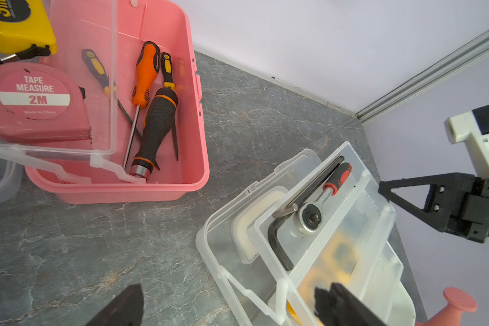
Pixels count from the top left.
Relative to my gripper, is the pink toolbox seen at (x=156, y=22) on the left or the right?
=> Left.
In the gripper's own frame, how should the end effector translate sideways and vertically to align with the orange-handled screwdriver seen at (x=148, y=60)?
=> Left: 0.117 m, up: 0.096 m.
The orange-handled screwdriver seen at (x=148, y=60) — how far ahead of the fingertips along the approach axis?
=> 0.276 m.
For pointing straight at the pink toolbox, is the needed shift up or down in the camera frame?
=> Up.
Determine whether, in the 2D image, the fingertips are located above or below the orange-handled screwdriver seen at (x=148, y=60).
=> Below.
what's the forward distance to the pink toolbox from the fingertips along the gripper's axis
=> 0.322 m.
